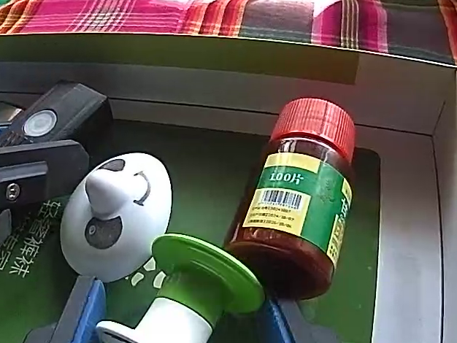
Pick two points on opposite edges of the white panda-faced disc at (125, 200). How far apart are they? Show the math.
Physical span ≈ 4.3 cm
Edge pixels: (79, 275), (153, 156)
Apparent span = sqrt((153 - 79)^2 + (275 - 156)^2) = 140 px
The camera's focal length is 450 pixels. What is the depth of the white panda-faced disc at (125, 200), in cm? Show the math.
Distance from the camera = focal length * physical span / apparent span = 450 * 4.3 / 140 = 13.8 cm
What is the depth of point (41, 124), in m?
0.158
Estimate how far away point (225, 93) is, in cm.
16.9
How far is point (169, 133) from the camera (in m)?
0.177
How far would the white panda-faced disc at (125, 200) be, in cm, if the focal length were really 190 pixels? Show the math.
Distance from the camera = focal length * physical span / apparent span = 190 * 4.3 / 140 = 5.8 cm
